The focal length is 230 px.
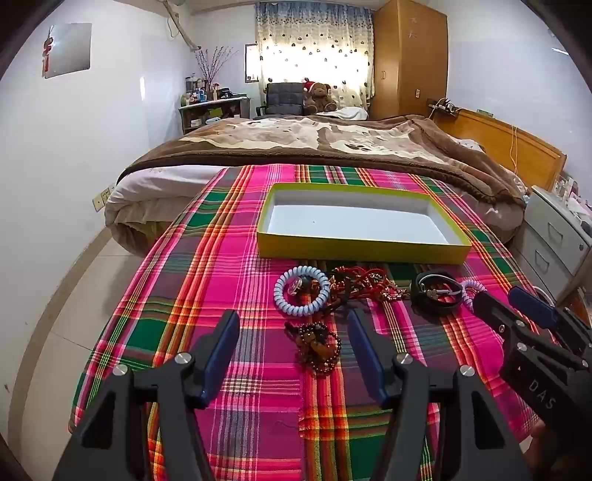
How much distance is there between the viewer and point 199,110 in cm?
209.6

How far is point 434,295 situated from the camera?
8.14 inches

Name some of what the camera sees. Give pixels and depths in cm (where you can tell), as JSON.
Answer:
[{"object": "brown bead bracelet", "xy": [320, 350]}, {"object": "yellow box", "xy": [363, 250], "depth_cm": 24.7}, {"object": "plaid cloth", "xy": [229, 266], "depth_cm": 25.4}, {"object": "pale blue coil bracelet", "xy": [302, 291]}, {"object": "brown blanket", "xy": [296, 144]}, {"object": "black strap bracelet", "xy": [439, 294]}]

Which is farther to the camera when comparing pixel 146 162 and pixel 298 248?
pixel 146 162

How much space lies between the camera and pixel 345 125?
1476mm

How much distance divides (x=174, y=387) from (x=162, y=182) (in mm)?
700

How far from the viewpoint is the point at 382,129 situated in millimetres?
1537

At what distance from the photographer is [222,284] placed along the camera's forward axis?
233mm

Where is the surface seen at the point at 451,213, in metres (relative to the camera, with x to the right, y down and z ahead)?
(0.318, -0.082, 0.368)

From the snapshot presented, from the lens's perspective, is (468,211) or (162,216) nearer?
(468,211)

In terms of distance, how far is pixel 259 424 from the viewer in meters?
0.127

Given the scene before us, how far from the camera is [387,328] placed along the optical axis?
0.627 ft

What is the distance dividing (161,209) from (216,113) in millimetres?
2184

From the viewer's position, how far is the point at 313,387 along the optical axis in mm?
151

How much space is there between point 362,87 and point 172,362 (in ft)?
9.800

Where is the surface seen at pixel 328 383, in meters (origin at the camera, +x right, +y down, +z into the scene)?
(0.028, 0.098, 0.153)

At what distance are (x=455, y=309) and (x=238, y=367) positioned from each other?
0.230 metres

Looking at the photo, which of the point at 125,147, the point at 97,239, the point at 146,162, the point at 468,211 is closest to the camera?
the point at 468,211
